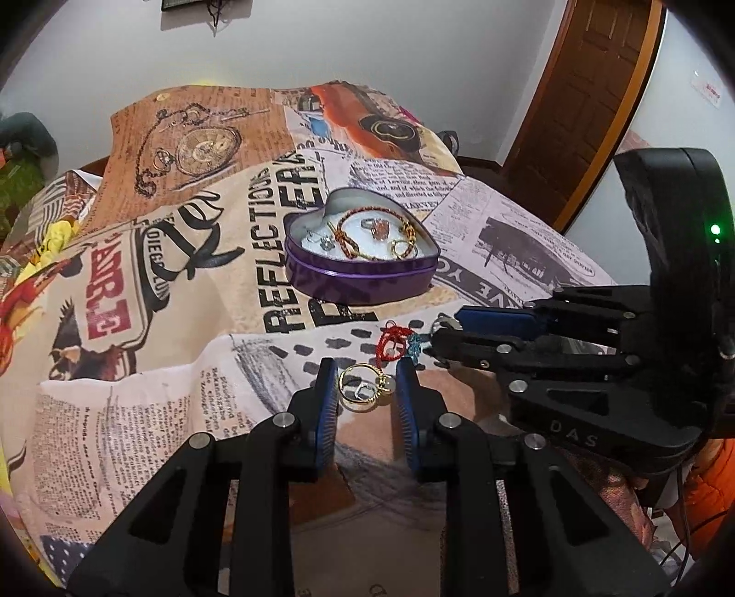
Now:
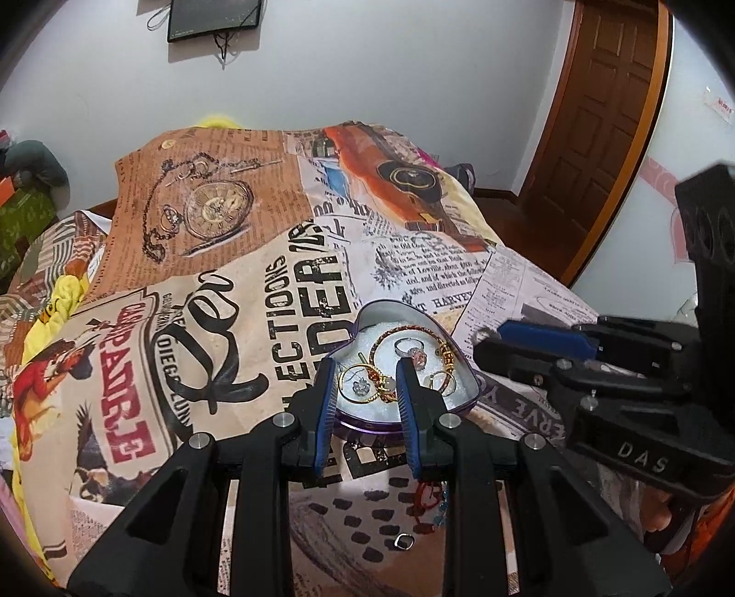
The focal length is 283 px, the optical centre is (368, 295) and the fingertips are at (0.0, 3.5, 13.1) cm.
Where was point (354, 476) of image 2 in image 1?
[317, 324]
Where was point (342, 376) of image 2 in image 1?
[310, 238]
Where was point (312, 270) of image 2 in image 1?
[291, 175]
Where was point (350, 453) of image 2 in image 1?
[314, 306]
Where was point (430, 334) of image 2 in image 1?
[394, 215]
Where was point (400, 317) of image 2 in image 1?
[367, 201]
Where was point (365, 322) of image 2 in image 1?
[335, 207]
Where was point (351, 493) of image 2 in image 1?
[312, 340]
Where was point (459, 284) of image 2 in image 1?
[426, 195]
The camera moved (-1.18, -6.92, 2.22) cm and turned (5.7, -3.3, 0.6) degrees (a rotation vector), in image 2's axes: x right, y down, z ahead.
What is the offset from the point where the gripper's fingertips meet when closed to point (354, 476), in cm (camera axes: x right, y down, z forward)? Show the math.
Match in image 1: (317, 324)
Lens distortion: too large to triangulate
Depth ≈ 13.6 cm
Right of the camera ≈ -0.8 cm
Down from the camera ≈ 10.2 cm
Offset = (right, down, depth) − fingertips = (-0.8, 10.2, 13.6) − (0.0, 3.5, 13.1) = (-0.8, 6.7, 0.5) cm
If I closed now, would that point be between the fingertips? no
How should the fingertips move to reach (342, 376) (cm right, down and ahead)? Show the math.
Match in image 1: (310, 238)
Lens distortion: small
Without the rotation = (310, 238) rotated by (-5.7, 3.3, -0.6) degrees = (327, 268)
Shift in y = 268 − 376 = -108 px
Pixels from centre = 268 − 295 = -27 px
Depth = (focal length × move down − pixels from centre × move ahead) ÷ shift = (283 × (-6.92) − (-27) × 2.22) ÷ (-108) = (-1958.36 − (-59.94)) ÷ (-108) = -1898.42 ÷ (-108) = 17.6 cm
Right of the camera ≈ -1.7 cm
Down from the camera ≈ 5.2 cm
Offset = (right, down, depth) − fingertips = (-1.7, 5.2, 17.6) − (0.0, 3.5, 13.1) = (-1.7, 1.7, 4.5) cm
If I closed now, would that point be between the fingertips? no
